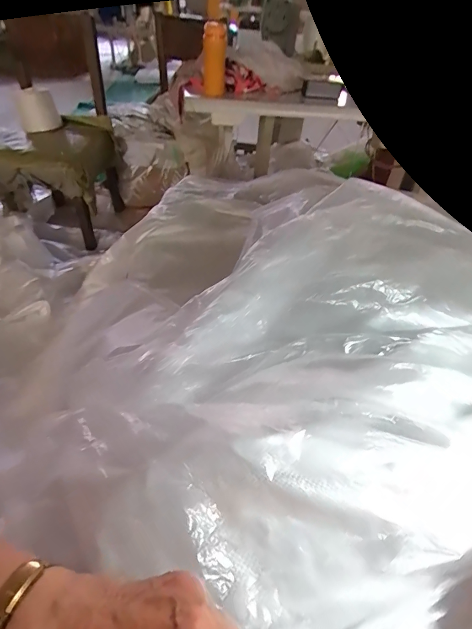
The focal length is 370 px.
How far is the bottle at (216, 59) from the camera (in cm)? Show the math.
Endpoints: (214, 20), (214, 97)
Physical span ≈ 23.2 cm
Span in the image = 97 - 20 = 77 px
Depth = focal length × physical span / span in the image = 370 × 23.2 / 77 = 111.5 cm
